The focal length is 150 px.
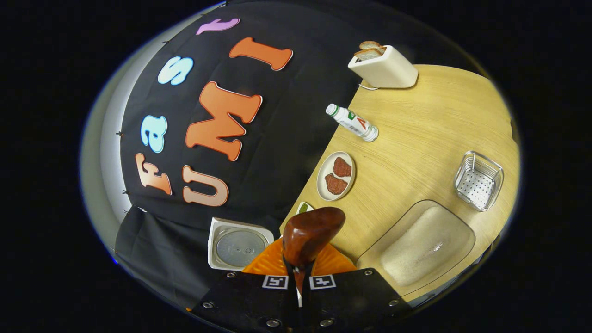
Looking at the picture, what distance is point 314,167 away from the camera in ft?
2.797

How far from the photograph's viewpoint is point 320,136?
76.4 centimetres

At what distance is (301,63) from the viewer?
1.775 feet

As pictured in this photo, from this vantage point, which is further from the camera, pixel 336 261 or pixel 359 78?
pixel 359 78

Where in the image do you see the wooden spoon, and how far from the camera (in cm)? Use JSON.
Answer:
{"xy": [312, 233], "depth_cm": 7.2}

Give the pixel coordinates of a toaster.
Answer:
[384,69]

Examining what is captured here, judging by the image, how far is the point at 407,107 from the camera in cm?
32.2

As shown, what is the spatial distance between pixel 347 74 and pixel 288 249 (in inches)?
34.51

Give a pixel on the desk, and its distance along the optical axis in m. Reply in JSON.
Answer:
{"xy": [416, 138], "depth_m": 0.289}

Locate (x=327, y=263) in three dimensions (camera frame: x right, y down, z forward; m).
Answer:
(0.021, 0.075, 0.082)

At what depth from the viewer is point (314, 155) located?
2.667 feet

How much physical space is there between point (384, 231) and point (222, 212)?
3.154ft

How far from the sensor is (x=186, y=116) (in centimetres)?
52.7

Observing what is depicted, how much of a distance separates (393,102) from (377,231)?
467 mm

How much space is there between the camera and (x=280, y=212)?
0.989 meters

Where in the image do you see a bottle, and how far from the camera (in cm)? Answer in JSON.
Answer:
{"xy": [354, 122], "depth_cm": 38.8}

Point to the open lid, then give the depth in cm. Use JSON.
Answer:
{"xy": [238, 245], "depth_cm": 38.9}

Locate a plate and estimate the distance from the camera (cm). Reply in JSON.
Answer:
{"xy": [323, 185], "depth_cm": 62.1}

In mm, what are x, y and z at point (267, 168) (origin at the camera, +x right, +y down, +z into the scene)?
(-160, -7, 784)

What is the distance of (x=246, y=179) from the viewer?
79.0 cm

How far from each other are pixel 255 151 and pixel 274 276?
709 mm

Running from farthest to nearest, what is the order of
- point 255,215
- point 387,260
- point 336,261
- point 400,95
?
point 255,215
point 400,95
point 387,260
point 336,261

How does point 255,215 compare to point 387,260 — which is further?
point 255,215
